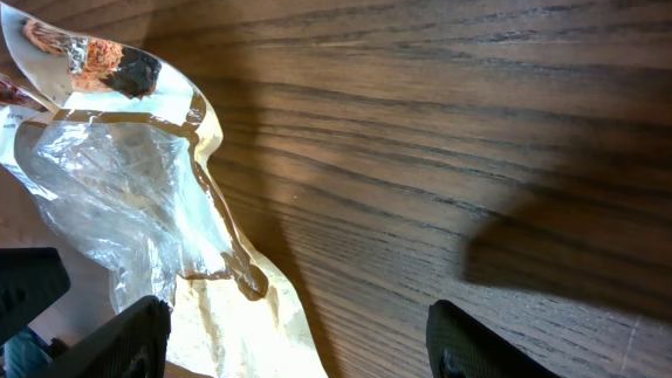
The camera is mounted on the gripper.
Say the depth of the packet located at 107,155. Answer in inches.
4.8
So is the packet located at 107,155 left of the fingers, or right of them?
left
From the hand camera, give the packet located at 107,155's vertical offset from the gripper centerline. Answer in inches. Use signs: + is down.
-1.1
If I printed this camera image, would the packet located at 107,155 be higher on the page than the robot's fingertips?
yes
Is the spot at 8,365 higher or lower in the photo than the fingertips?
lower
